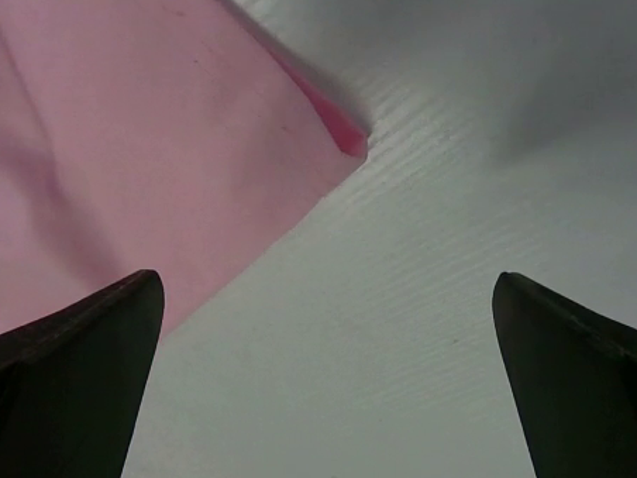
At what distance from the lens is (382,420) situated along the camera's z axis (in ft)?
0.87

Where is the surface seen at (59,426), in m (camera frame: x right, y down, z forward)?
(-0.044, 0.032, 0.098)

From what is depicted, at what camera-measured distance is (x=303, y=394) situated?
0.26 meters

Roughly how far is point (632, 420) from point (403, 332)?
145mm

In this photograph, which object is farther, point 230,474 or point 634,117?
point 230,474

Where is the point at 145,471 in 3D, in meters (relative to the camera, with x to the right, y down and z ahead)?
(-0.103, 0.138, 0.339)

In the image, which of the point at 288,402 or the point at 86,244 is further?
the point at 288,402

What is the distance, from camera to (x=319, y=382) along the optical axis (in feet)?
0.84

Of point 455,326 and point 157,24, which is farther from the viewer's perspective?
point 455,326

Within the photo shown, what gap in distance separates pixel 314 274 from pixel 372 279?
0.072 ft

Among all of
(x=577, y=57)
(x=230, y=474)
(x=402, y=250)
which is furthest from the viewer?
(x=230, y=474)

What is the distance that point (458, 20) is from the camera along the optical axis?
144mm

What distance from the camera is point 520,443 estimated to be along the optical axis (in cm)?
25.7

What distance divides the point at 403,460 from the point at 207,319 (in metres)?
0.12

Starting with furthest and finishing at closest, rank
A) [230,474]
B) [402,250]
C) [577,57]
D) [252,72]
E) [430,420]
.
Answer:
[230,474]
[430,420]
[402,250]
[252,72]
[577,57]

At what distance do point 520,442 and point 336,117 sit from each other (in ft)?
0.59

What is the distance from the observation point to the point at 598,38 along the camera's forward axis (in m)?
0.14

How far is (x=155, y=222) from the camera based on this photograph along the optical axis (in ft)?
0.69

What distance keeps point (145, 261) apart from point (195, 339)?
0.151 feet

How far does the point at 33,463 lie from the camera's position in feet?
0.29

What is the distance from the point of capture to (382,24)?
149mm

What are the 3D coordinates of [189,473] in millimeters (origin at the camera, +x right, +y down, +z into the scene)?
(-75, 136, 331)

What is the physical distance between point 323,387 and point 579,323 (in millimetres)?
169
